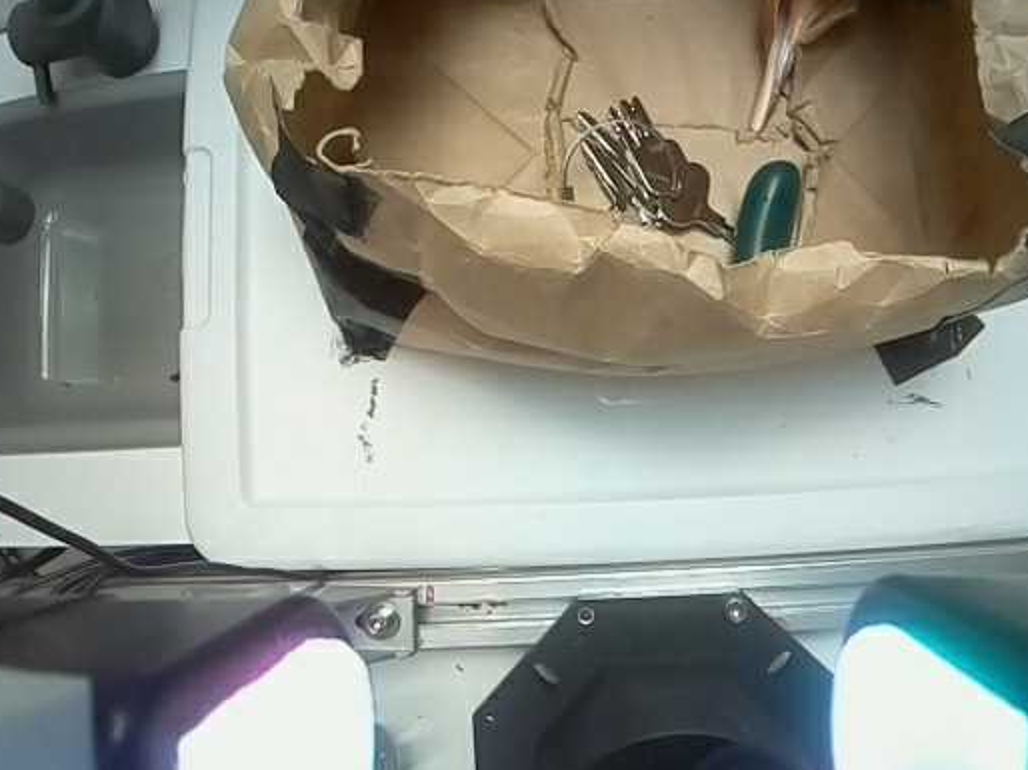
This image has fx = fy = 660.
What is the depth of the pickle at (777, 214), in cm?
27.5
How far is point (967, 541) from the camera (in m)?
0.27
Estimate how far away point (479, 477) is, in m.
0.28
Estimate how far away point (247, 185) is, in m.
0.29
